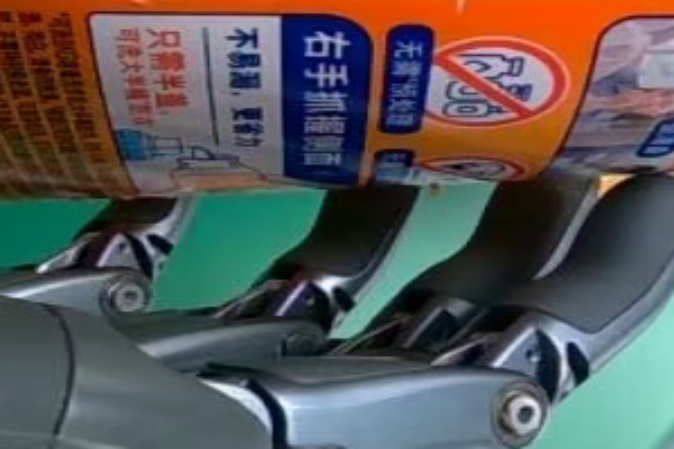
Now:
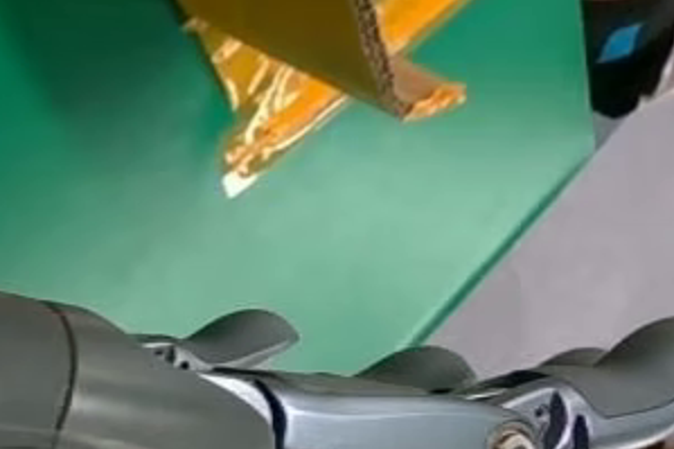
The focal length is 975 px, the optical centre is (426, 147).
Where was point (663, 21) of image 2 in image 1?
out of view
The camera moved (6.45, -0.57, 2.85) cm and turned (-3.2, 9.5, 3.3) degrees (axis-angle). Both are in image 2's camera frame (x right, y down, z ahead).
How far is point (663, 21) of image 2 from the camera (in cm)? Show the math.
In image 1: out of view, so can't triangulate
Estimated depth: about 87.4 cm
